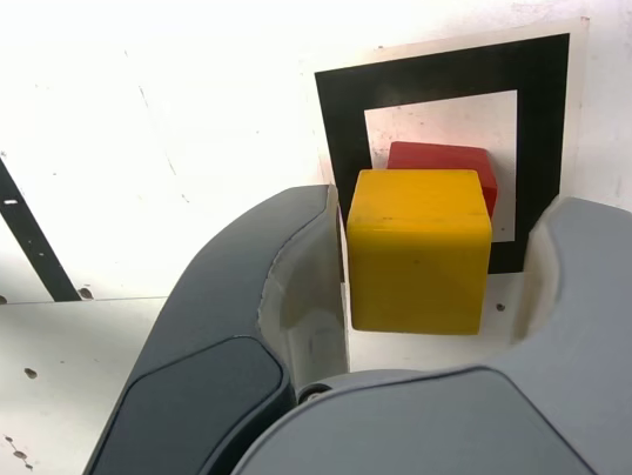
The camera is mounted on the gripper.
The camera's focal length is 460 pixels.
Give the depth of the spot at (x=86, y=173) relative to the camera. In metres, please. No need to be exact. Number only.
0.23
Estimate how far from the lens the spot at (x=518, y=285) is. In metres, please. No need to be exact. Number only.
0.22
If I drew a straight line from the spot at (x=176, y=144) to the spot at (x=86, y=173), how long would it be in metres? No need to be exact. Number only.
0.05
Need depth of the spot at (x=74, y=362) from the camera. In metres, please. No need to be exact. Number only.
0.32
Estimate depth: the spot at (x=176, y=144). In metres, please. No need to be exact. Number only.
0.22
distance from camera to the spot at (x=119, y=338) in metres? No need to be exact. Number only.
0.30
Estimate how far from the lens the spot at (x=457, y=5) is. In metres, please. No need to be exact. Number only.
0.17
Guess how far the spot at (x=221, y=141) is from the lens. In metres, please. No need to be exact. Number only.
0.21
